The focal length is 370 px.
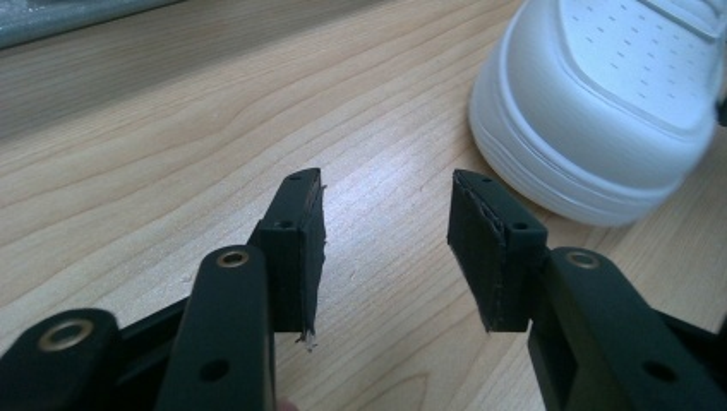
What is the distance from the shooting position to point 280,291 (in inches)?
3.16

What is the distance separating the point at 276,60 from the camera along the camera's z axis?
0.582 ft

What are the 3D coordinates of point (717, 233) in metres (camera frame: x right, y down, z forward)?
(0.180, 0.014, 0.188)

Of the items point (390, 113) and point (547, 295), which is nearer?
point (547, 295)

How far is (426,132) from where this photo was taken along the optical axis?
0.18 metres

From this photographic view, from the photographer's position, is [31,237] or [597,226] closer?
[31,237]

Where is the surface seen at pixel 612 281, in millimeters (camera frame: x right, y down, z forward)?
(45, 14, 66)

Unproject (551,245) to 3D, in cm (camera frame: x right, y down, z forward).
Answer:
(8.2, 1.8, 16.3)

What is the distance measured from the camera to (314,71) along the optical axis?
180 millimetres

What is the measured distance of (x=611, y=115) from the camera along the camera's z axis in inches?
5.03

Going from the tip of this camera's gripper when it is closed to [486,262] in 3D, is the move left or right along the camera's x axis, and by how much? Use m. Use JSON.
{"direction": "right", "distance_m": 0.023}

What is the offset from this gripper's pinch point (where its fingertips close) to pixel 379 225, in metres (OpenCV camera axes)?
(0.002, 0.012, 0.041)

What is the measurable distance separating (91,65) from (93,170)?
0.05 m

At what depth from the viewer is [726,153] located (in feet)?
0.73

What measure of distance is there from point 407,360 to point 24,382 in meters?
0.10

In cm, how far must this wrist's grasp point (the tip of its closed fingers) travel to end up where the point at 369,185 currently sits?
4.9

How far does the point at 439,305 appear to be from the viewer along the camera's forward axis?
0.455ft

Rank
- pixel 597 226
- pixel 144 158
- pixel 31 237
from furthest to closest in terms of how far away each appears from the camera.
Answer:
pixel 597 226, pixel 144 158, pixel 31 237

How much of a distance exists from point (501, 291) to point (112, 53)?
0.18 m

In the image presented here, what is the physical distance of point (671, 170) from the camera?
0.13 m

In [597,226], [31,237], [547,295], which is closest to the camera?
[547,295]

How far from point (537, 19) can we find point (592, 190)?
0.07 m

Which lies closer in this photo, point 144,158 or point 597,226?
point 144,158

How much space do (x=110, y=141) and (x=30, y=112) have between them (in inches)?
1.22

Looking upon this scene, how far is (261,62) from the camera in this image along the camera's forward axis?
175mm

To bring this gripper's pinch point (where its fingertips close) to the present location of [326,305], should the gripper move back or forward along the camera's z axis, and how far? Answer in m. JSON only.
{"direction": "forward", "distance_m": 0.022}

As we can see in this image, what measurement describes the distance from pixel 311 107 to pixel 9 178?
0.367 feet
